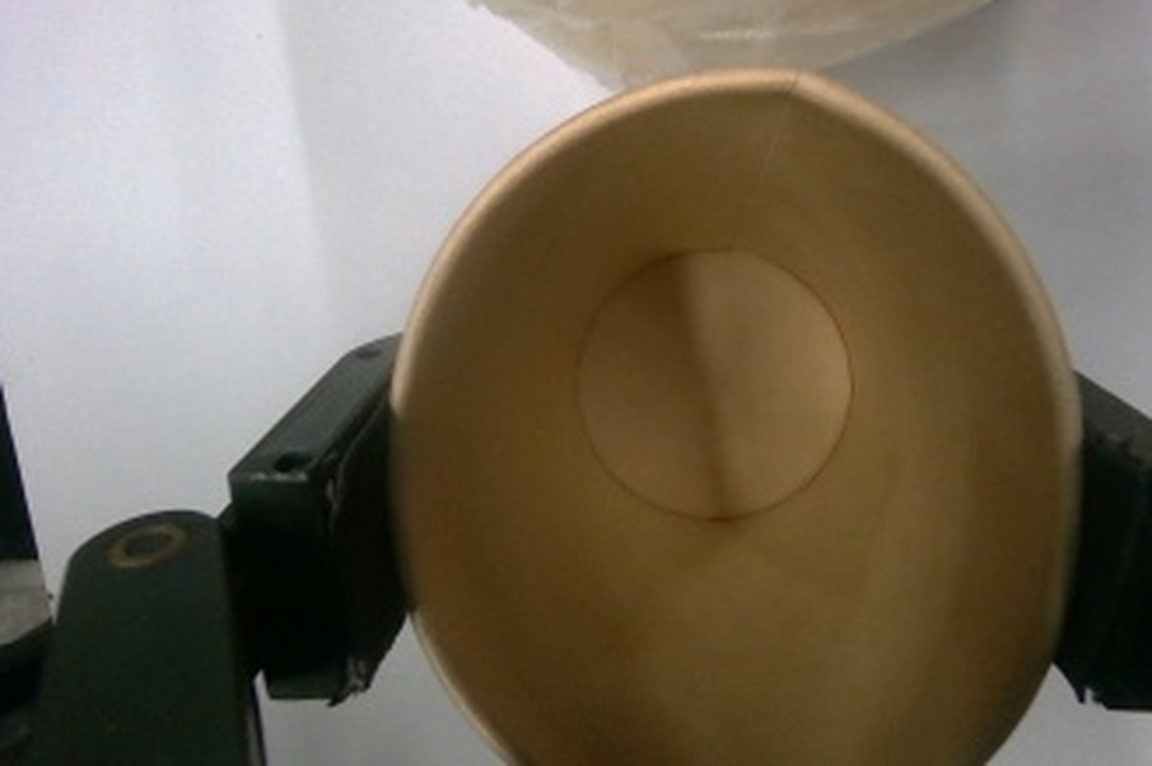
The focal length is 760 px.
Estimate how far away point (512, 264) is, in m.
0.08
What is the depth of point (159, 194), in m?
0.23
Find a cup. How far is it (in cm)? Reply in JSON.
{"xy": [733, 435], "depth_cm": 13.3}
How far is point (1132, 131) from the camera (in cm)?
19.7
